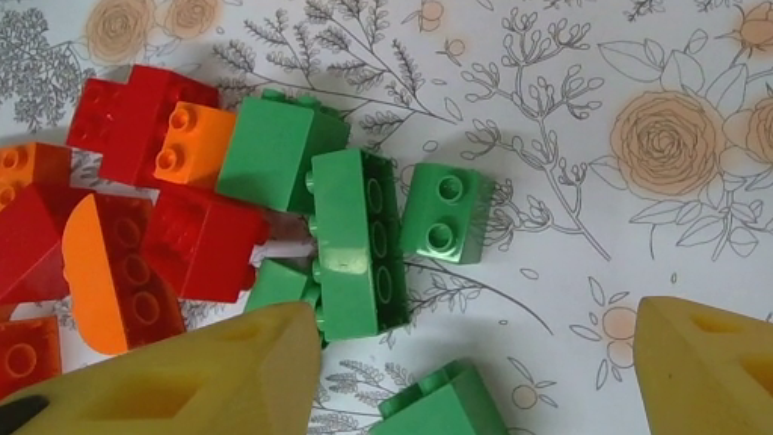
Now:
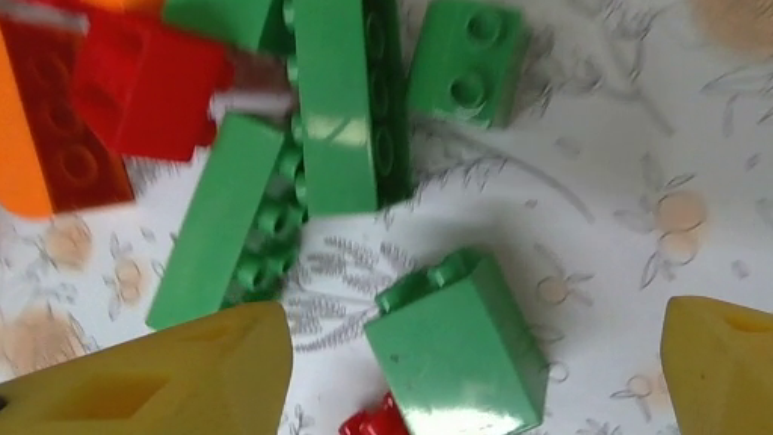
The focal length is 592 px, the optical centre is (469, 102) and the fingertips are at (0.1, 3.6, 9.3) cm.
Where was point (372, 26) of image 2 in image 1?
[371, 187]
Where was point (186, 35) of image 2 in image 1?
[235, 204]
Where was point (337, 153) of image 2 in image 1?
[346, 285]
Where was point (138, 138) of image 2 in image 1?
[198, 285]
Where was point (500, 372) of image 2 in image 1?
out of view
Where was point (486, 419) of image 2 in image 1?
out of view
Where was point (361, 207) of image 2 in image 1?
[367, 331]
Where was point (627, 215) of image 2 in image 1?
[580, 327]
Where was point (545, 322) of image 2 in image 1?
[521, 425]
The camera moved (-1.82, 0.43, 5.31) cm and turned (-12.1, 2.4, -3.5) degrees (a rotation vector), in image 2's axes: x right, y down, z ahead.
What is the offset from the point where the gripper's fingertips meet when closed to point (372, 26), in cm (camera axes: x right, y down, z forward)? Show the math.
In image 1: (371, 187)
Lens distortion: small
Corrected for the turn = (371, 187) rotated by (12.1, -2.4, 3.5) degrees = (345, 55)
Disparity in y = 55 - 26 = 29 px
Pixels from centre = 55 - 102 = -47 px
Depth = (focal length * move down - pixels from centre * move ahead) / disparity = (592 * 0.43 - (-47) * 5.31) / 29 = (254.56 - (-249.57)) / 29 = 504.13 / 29 = 17.4 cm
Right of the camera = (x - centre x) * depth / focal length = (372 - 469) * 17.4 / 592 = -2.9 cm
Down from the camera = (y - centre y) * depth / focal length = (26 - 102) * 17.4 / 592 = -2.2 cm
From the fingertips = (right, down, depth) - fingertips = (-2.9, -2.2, 17.4) - (0.1, 3.6, 9.3) = (-3.0, -5.8, 8.1) cm
Is that point where the fingertips would close? no
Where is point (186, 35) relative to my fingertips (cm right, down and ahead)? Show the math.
In image 1: (235, 204)
Lens distortion: small, but the parallax is too slight for a reliable depth
Depth ~ 15.0 cm
Right of the camera = (x - centre x) * depth / focal length = (186 - 469) * 15.0 / 592 = -7.2 cm
Down from the camera = (y - centre y) * depth / focal length = (35 - 102) * 15.0 / 592 = -1.7 cm
From the fingertips = (right, down, depth) - fingertips = (-7.2, -1.7, 15.0) - (0.1, 3.6, 9.3) = (-7.3, -5.3, 5.7) cm
Is that point where the fingertips would close? no
